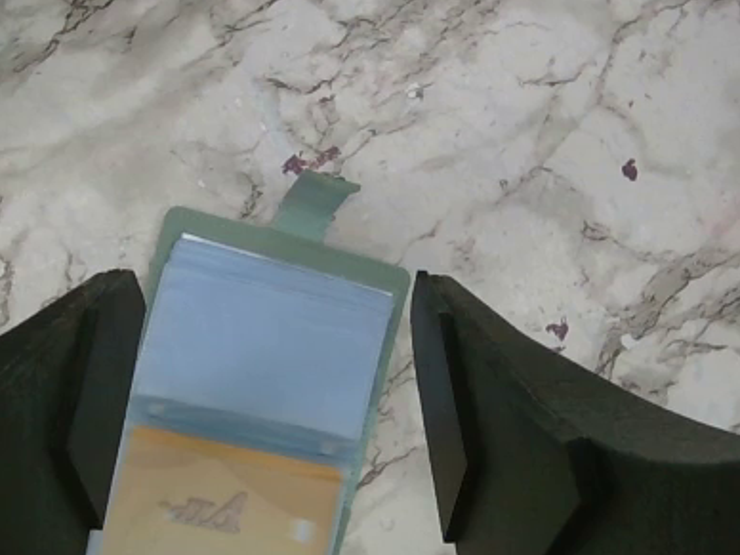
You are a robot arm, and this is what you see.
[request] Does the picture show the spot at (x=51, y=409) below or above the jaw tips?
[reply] below
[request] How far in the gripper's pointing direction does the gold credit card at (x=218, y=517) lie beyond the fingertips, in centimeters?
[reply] 0.9
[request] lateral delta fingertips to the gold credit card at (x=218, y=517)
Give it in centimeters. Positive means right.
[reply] -2.8
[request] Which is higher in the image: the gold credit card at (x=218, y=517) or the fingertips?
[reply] the fingertips
